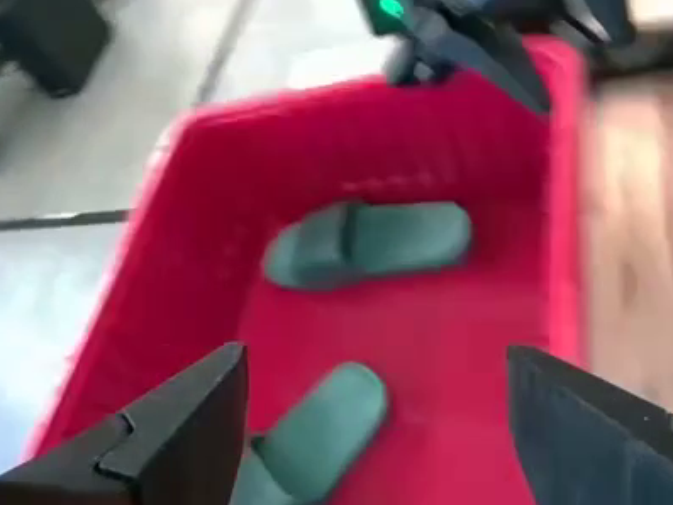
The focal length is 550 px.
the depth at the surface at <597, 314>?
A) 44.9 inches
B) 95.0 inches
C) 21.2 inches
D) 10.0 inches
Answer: C)
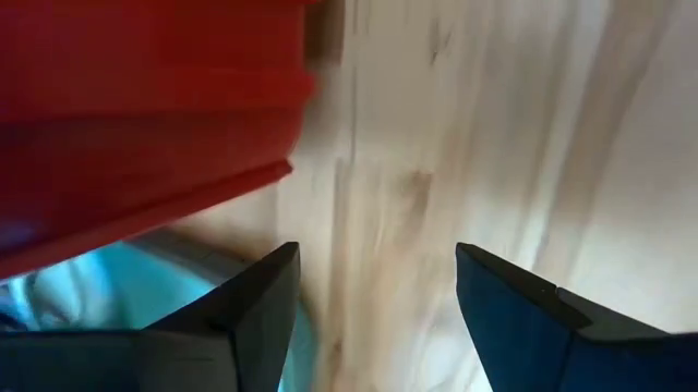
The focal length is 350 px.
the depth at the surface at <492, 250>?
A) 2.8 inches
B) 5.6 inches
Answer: B)
